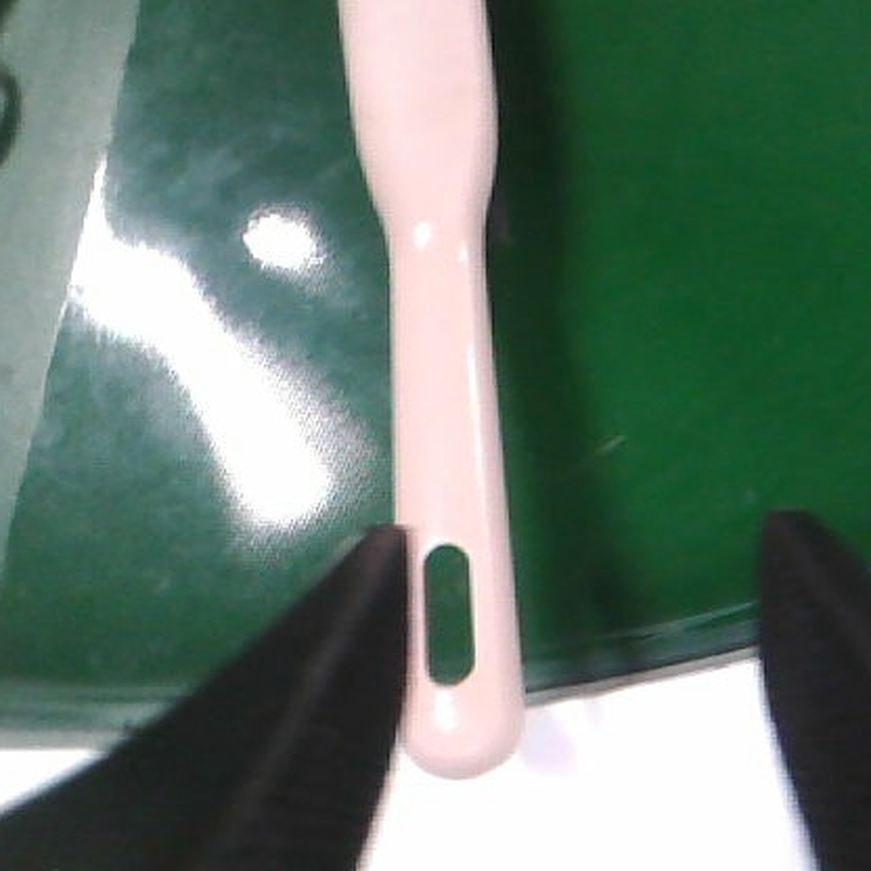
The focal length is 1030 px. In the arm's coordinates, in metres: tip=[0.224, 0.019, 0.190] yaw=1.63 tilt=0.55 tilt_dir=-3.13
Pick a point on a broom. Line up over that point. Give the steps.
Broom: pixel (426, 141)
Spot straight below the gripper: (549, 548)
Offset right in the picture ≈ -0.035 m
Offset up in the picture ≈ 0.104 m
Picture right, in the arm's axes = (cos(yaw), sin(yaw)) = (cos(1.63), sin(1.63)) = (-0.059, 0.998)
Picture up, in the arm's axes = (-sin(yaw), cos(yaw)) = (-0.998, -0.059)
Move = offset right * picture right + offset up * picture up = -0.035 * (-0.059, 0.998) + 0.104 * (-0.998, -0.059) = (-0.102, -0.041) m
New position = tip + move = (0.224, 0.019) + (-0.102, -0.041) = (0.122, -0.022) m
Length of the move = sqrt((-0.102)^2 + (-0.041)^2) = 0.110 m
Lined up before moving (within 0.02 m)? 0.110 >= 0.02, so no
